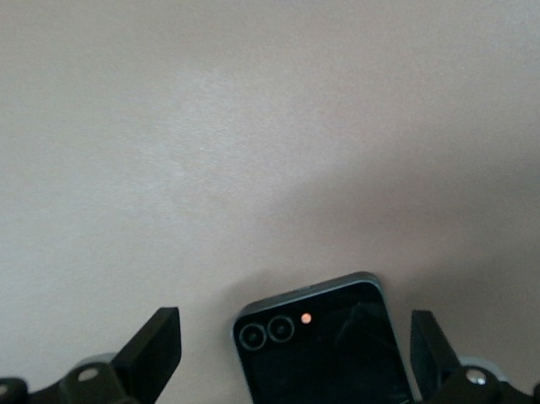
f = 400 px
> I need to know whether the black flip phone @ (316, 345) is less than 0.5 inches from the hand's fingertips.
No
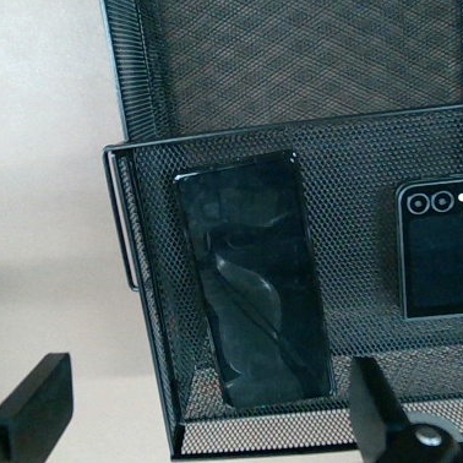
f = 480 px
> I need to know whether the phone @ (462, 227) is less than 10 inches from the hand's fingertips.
Yes
